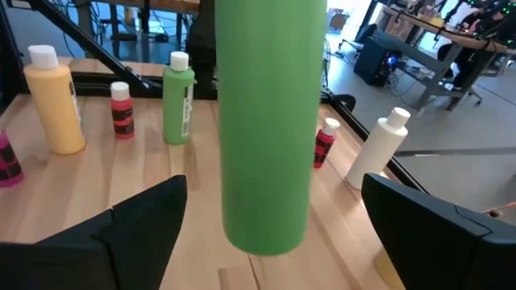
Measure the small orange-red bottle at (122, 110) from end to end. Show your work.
Real size ≈ 10.0 cm
Edge pixels: (120, 81), (124, 138)
Apparent size = √((124 - 120)² + (138 - 81)²) = 57 px
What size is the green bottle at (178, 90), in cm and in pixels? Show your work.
Real size ≈ 16.2 cm
Edge pixels: (178, 51), (178, 143)
Apparent size = 143 - 51 = 92 px
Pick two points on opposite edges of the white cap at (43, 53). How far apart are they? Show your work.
Real size ≈ 3.0 cm
Edge pixels: (43, 45), (43, 68)
Apparent size = 68 - 45 = 23 px
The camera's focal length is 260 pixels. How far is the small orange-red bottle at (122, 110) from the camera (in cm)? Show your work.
Distance from the camera = focal length × real size / apparent size = 260 × 10.0 / 57 = 45.6 cm
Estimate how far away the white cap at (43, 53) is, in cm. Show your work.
Distance from the camera = focal length × real size / apparent size = 260 × 3.0 / 23 = 33.9 cm
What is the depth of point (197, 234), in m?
0.354
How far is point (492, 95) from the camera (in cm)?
398.4
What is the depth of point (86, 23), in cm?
131.9
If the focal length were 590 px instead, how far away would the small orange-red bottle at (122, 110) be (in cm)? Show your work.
Distance from the camera = focal length × real size / apparent size = 590 × 10.0 / 57 = 103.5 cm
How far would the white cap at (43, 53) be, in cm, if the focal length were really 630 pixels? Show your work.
Distance from the camera = focal length × real size / apparent size = 630 × 3.0 / 23 = 82.2 cm
